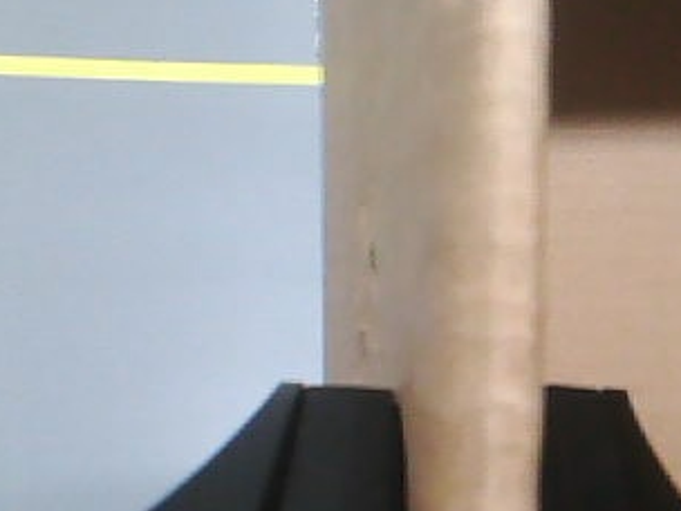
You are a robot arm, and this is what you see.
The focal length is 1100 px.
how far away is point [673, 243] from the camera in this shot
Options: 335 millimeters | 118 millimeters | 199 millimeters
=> 335 millimeters
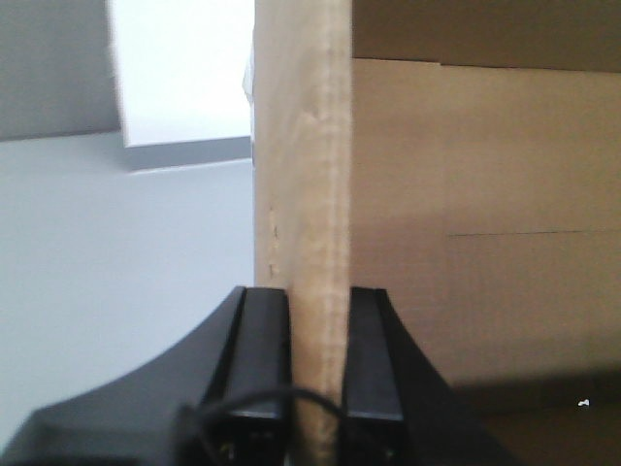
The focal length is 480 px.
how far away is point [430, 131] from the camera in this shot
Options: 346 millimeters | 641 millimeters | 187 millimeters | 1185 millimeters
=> 346 millimeters
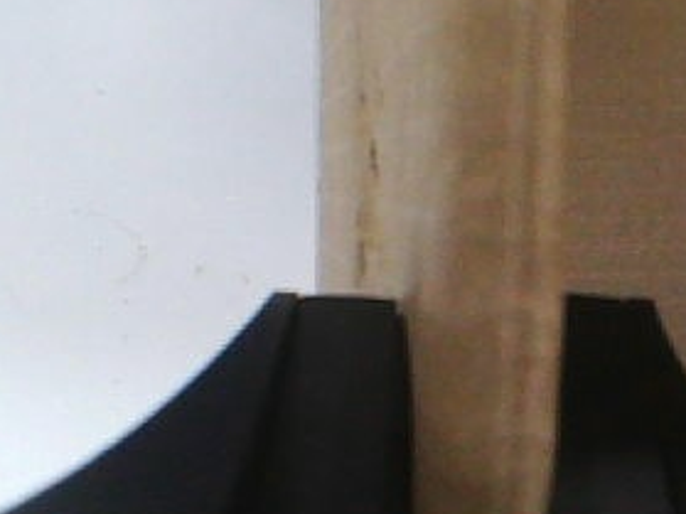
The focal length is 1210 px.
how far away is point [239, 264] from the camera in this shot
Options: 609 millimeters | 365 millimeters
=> 609 millimeters
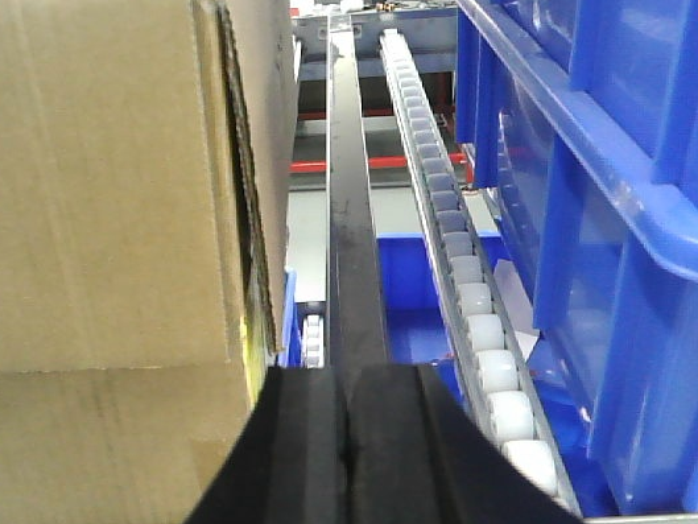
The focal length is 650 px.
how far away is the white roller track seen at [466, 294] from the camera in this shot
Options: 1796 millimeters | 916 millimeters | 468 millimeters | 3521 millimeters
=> 468 millimeters
